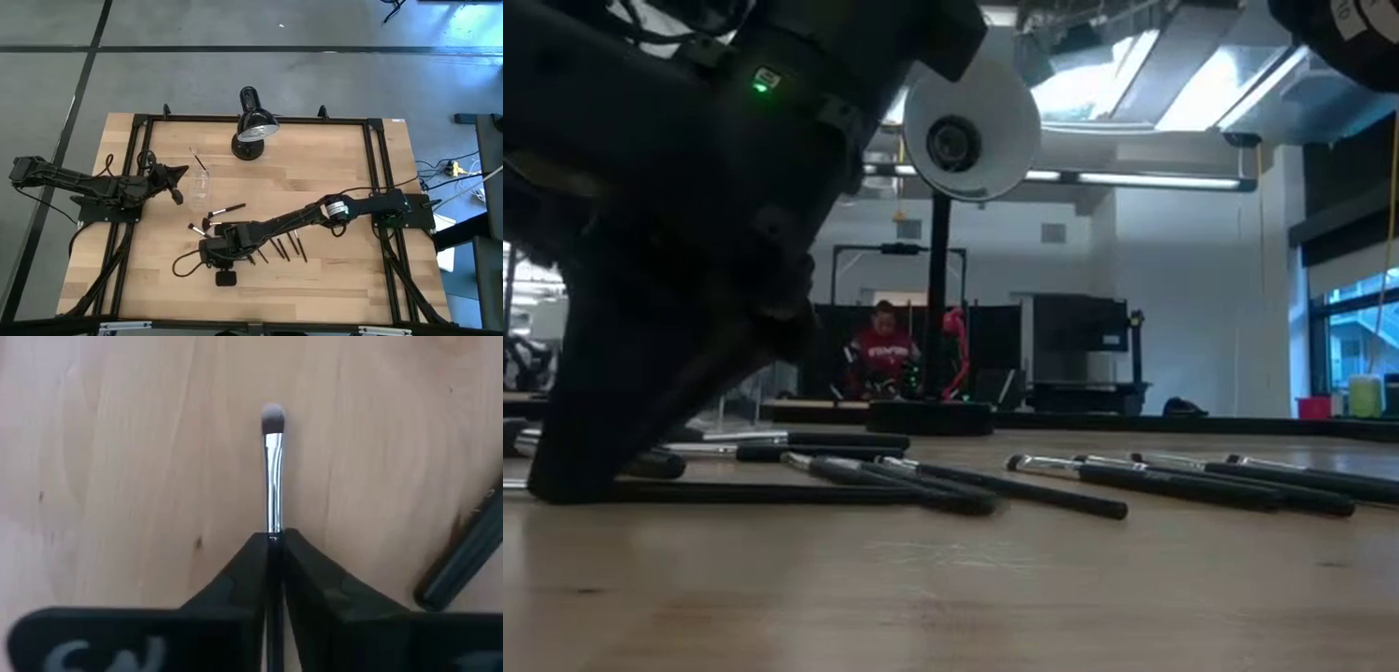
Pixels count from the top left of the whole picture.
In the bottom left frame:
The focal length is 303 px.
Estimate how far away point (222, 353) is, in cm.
9.7
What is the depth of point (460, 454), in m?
0.087
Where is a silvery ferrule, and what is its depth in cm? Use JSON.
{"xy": [272, 526], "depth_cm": 9.5}
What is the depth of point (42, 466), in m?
0.103
